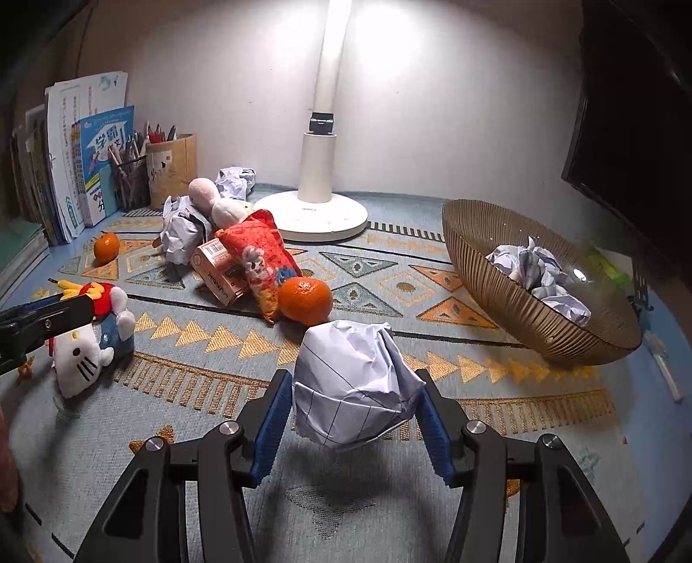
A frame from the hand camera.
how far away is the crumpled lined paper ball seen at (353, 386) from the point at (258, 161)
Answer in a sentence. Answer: The crumpled lined paper ball seen at (353, 386) lies at a distance from the point at (258, 161) of about 42.8 centimetres.
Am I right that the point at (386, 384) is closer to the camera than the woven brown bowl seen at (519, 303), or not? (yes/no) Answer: Yes.
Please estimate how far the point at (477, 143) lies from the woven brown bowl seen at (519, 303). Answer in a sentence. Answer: The direct distance between the point at (477, 143) and the woven brown bowl seen at (519, 303) works out to 33.7 centimetres.
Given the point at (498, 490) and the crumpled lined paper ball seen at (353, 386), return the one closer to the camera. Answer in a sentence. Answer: Of the point at (498, 490) and the crumpled lined paper ball seen at (353, 386), the camera is closer to the point at (498, 490).
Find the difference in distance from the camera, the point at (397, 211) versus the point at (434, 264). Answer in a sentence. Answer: Taking the point at (434, 264) as the reference, the point at (397, 211) is farther away by 10.9 centimetres.
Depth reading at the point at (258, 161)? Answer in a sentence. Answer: Along the camera's viewing axis, the point at (258, 161) is 38.4 centimetres out.
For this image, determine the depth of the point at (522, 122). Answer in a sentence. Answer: The estimated depth of the point at (522, 122) from the camera is 29.6 centimetres.
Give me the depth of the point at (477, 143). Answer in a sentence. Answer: The camera's distance to the point at (477, 143) comes out to 34.0 centimetres.
